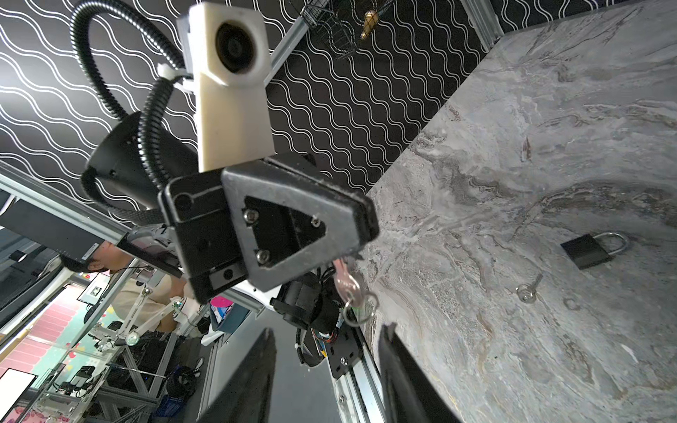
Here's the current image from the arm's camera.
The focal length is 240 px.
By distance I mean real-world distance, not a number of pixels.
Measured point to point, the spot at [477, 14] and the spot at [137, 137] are 84 cm apart.
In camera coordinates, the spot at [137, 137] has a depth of 17 cm.
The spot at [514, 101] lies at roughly 47 cm from the camera.
